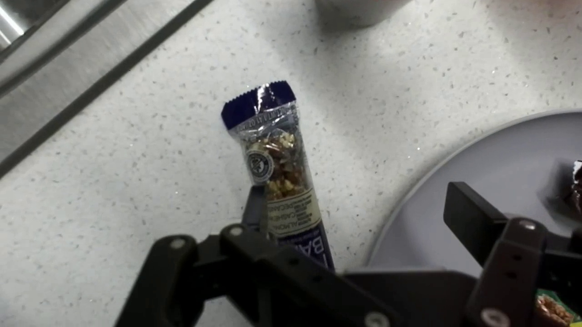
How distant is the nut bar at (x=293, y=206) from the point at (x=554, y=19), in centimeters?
20.0 cm.
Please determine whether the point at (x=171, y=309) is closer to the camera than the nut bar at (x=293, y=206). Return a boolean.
True
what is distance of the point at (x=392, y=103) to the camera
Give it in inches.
8.3 in.
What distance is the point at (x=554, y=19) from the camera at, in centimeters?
20.7 cm.
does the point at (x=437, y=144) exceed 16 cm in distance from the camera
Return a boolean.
True
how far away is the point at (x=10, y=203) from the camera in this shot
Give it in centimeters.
20.6 cm.
